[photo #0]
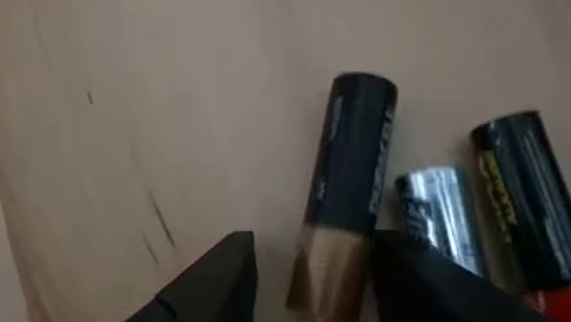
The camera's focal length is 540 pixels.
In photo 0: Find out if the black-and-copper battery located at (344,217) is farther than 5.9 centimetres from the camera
Yes
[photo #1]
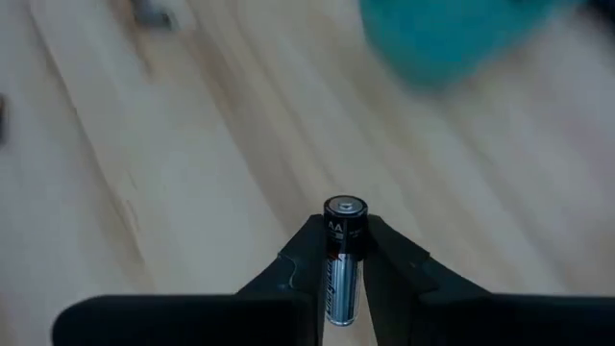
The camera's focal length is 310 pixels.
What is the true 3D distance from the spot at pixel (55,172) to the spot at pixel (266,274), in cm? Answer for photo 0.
5 centimetres
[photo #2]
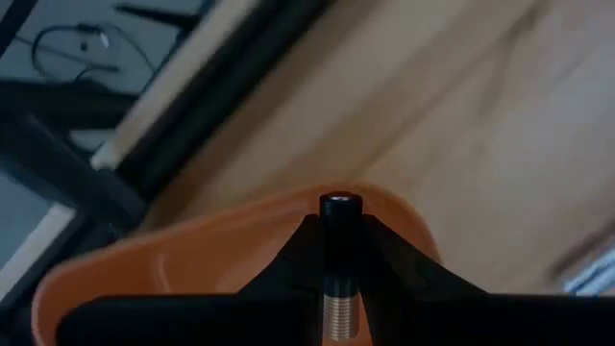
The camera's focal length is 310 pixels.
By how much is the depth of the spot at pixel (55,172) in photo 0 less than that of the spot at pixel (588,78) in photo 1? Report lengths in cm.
10 centimetres
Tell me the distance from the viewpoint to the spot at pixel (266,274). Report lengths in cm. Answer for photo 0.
11 centimetres
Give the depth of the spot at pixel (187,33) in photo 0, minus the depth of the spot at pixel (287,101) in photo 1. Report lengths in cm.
-12 centimetres
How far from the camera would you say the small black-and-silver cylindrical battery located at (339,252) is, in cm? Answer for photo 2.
10 centimetres
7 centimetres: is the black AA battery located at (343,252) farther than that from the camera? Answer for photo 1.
Yes
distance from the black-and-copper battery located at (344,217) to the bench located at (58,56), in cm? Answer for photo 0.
7 centimetres
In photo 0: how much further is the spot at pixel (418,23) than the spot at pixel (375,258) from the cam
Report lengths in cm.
2 centimetres
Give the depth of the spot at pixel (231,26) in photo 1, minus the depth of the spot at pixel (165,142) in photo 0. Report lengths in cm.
15 centimetres
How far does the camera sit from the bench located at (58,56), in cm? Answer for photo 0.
12 centimetres
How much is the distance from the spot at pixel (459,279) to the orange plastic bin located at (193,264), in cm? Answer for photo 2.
13 centimetres
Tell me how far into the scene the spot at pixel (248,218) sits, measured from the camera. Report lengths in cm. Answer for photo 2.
15 centimetres
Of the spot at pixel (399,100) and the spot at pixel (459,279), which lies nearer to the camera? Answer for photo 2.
The spot at pixel (459,279)
